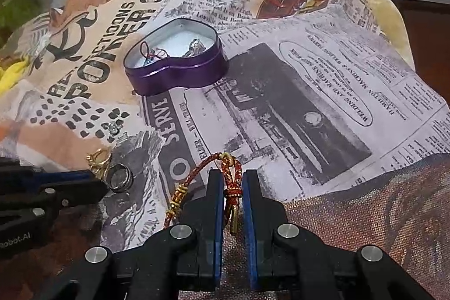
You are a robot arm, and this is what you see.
Query: Verify: width of the heart-shaped purple box > 7 cm? Return a boolean.
Result: True
Query: Compute the depth of the heart-shaped purple box in camera coordinates.
Result: Approx. 25.1 cm.
